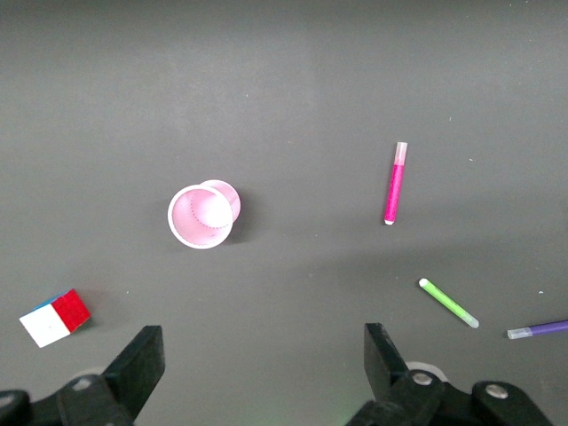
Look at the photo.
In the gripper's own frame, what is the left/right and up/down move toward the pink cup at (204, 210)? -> 0.125 m left, then 0.037 m up
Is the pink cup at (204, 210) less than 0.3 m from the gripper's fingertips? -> no
